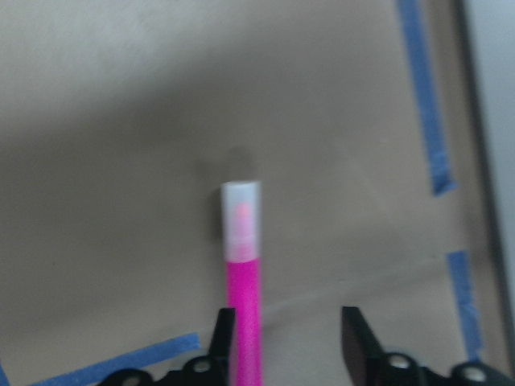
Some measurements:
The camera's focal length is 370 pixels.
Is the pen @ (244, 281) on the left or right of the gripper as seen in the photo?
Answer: Left
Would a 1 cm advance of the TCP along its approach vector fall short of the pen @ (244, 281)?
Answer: Yes
